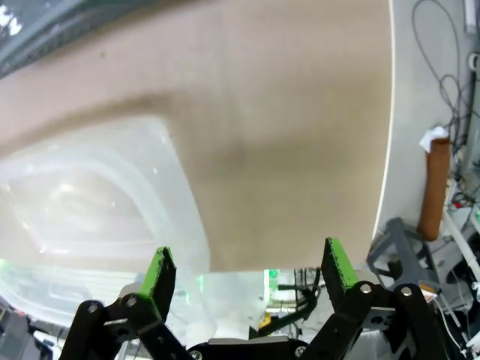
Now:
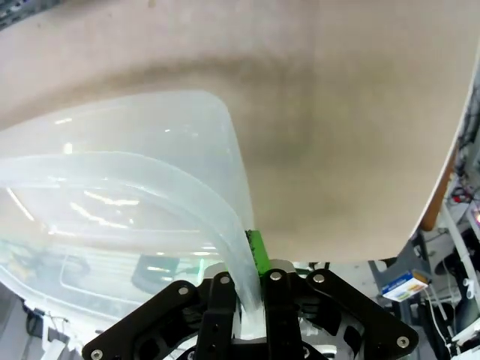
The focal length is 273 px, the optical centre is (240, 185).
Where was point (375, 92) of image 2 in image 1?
[290, 101]
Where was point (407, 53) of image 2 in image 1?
[313, 60]
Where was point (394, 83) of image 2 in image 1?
[307, 90]
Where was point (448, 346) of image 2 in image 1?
[464, 352]
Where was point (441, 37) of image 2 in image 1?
[346, 38]
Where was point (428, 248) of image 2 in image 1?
[435, 258]
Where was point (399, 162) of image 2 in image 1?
[333, 163]
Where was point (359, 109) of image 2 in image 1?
[279, 118]
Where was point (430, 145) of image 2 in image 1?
[362, 141]
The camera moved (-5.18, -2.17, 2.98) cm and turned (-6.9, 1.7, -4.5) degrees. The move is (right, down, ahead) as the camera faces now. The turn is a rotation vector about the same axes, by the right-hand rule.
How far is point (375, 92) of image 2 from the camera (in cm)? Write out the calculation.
Same point in image 1: (290, 101)
Lens distortion: too large to triangulate
Depth ≈ 15.9 cm
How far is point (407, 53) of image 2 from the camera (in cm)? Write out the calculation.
Same point in image 1: (313, 60)
Lens distortion: too large to triangulate
Depth ≈ 13.6 cm
